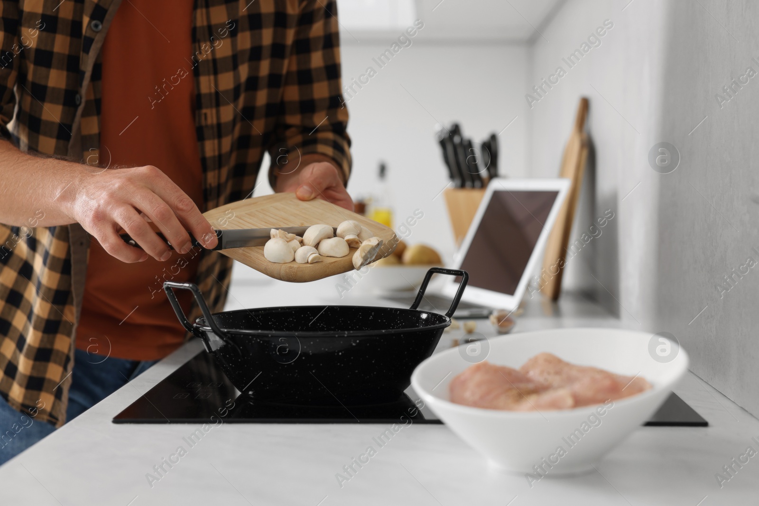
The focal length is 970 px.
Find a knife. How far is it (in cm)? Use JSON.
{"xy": [231, 236], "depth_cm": 114.5}
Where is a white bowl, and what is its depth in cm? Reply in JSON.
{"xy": [552, 426], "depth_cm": 78.4}
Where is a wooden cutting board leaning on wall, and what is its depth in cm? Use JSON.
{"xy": [567, 208], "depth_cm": 173.8}
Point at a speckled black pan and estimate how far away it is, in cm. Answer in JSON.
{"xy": [320, 346], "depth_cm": 95.5}
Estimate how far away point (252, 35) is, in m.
1.375
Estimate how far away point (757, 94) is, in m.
0.953
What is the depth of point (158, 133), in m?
1.335
